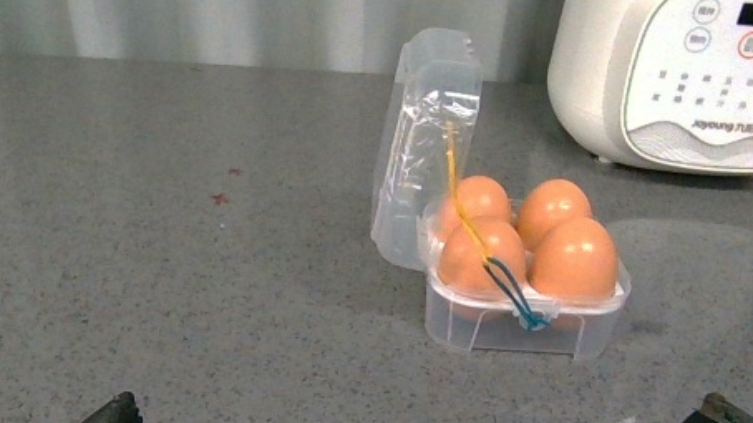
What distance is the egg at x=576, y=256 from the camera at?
0.312 m
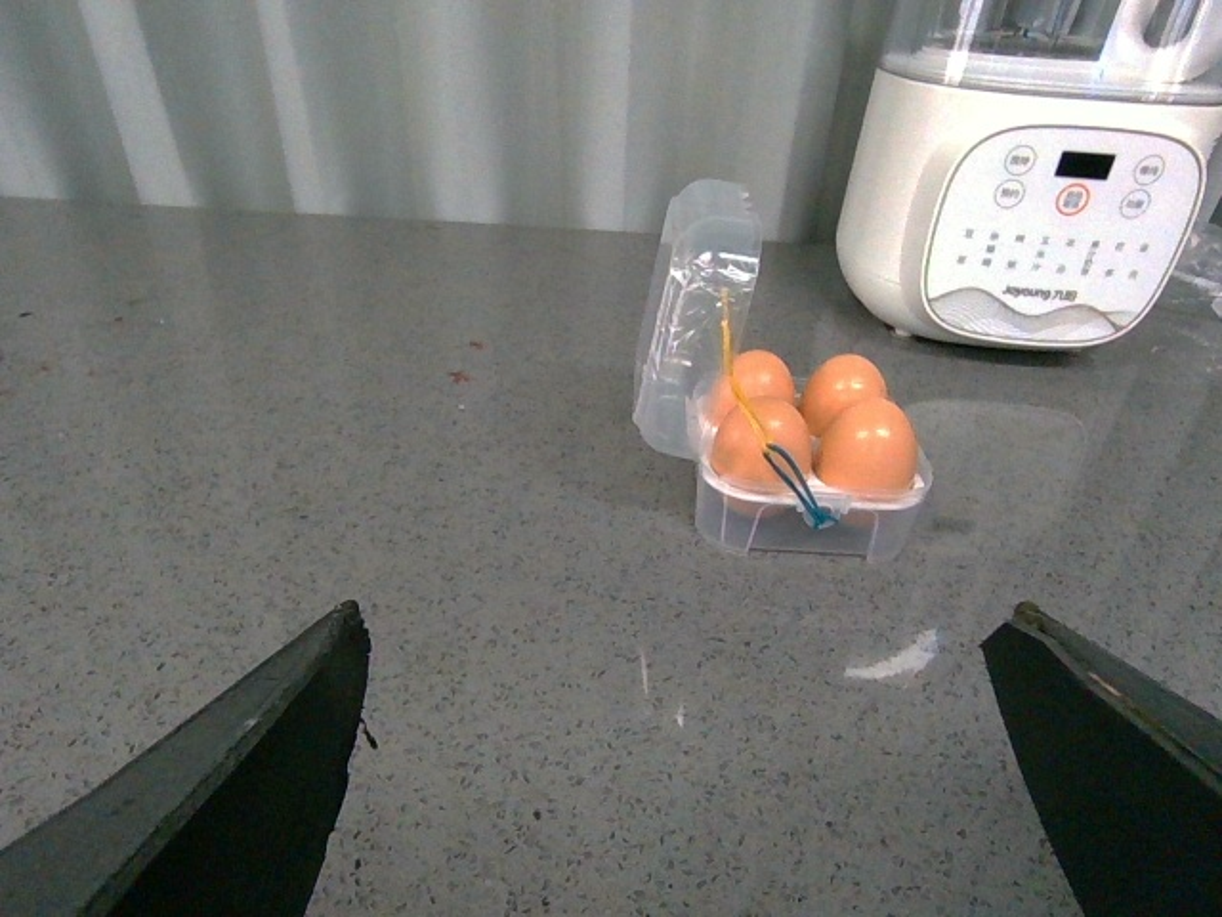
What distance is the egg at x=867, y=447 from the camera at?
0.312 m
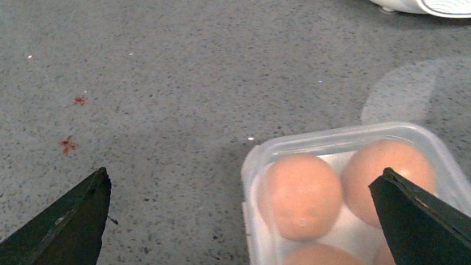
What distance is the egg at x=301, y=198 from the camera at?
0.145 m
